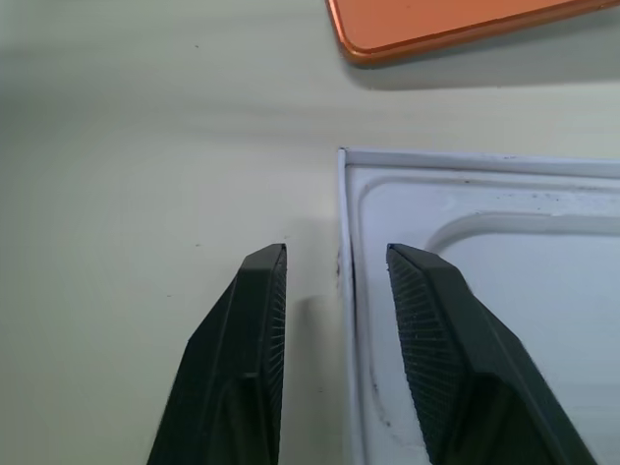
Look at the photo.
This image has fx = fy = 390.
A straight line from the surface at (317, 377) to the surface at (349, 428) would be 0.014 m long.
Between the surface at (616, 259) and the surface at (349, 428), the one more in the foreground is the surface at (349, 428).
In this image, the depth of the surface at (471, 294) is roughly 0.070 m.
